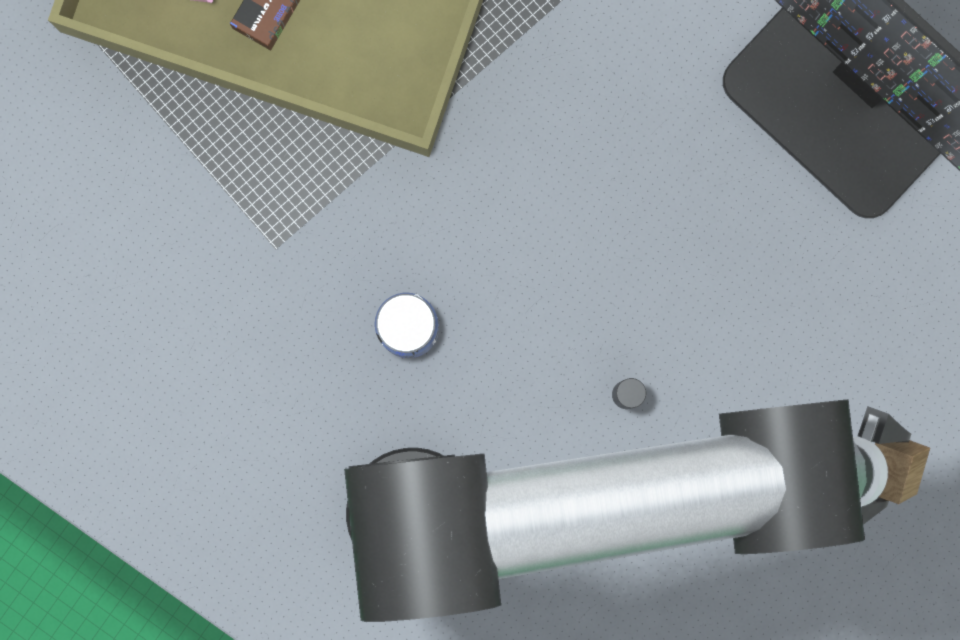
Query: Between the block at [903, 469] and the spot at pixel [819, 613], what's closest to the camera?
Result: block at [903, 469]
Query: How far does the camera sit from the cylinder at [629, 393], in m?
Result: 2.57
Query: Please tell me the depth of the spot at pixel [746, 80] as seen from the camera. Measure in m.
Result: 2.66
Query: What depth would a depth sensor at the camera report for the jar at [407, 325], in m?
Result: 2.56
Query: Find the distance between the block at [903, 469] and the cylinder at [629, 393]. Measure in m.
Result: 0.38
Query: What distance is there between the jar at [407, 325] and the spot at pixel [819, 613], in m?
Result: 0.51
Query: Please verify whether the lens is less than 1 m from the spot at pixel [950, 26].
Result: Nope.
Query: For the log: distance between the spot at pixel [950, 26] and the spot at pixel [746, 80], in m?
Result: 0.22
